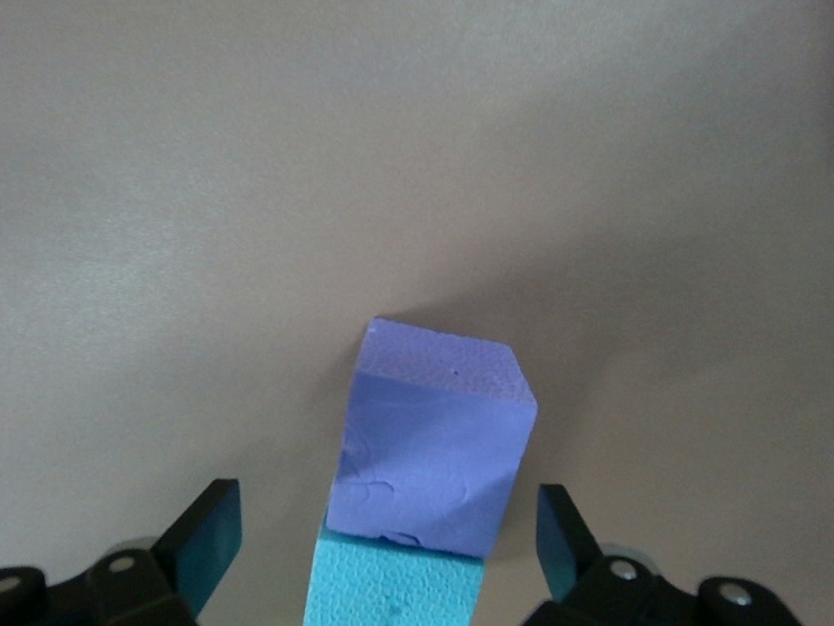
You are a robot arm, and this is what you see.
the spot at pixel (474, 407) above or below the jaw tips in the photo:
Above
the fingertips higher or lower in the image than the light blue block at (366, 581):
Higher
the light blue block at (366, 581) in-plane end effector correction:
Left 0.3 inches, then down 1.1 inches
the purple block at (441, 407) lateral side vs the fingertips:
Right
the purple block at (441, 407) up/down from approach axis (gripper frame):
Up 1.4 inches
